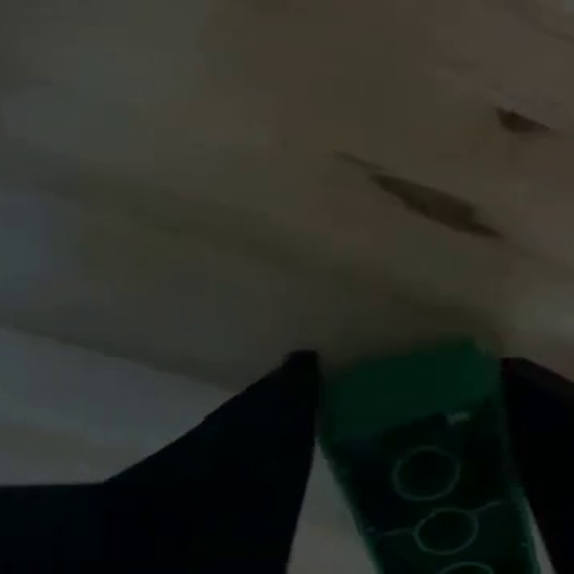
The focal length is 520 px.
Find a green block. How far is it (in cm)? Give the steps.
Position in the image: (426, 455)
Edge pixels: (344, 489), (512, 453)
Apparent span = √((512 − 344)² + (489 − 453)²) = 172 px
Real span ≈ 3.1 cm
Distance = focal length × real span ÷ apparent span = 520 × 3.1 ÷ 172 = 9.4 cm
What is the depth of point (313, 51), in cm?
8.1
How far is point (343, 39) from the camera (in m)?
0.081
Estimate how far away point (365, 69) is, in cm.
8.3
